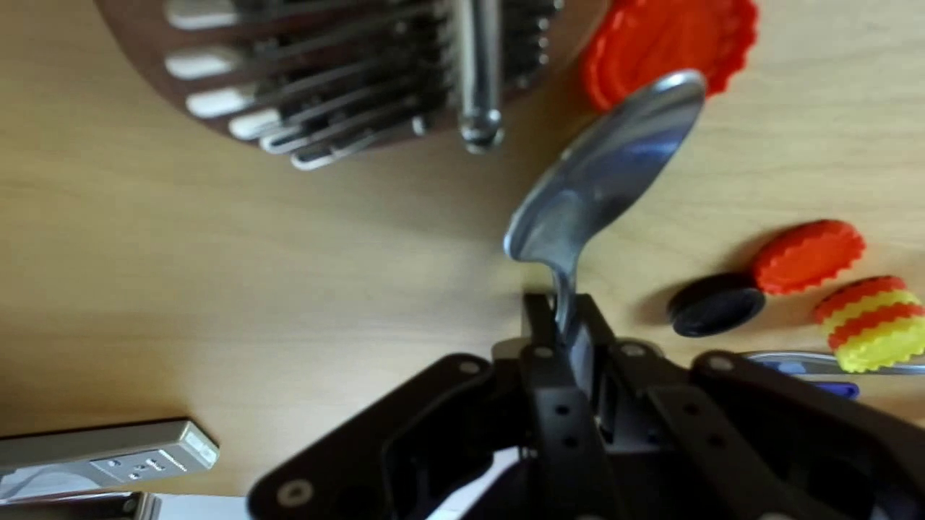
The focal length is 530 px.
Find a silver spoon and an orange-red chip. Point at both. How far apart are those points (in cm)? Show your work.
Silver spoon: at (602, 174), depth ≈ 11.6 cm
Orange-red chip: at (660, 37), depth ≈ 9.9 cm
Offset in the image plane ≈ 2.3 cm
Depth offset = 11.6 - 9.9 = 1.7 cm
Straight-line distance = sqrt(offset in the image plane^2 + depth offset^2) = sqrt(2.3^2 + 1.7^2) = 2.9 cm
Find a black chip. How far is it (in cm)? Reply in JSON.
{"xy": [720, 300], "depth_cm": 17.4}
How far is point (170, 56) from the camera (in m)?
0.08
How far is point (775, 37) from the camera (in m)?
0.10
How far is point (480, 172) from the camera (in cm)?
12.5
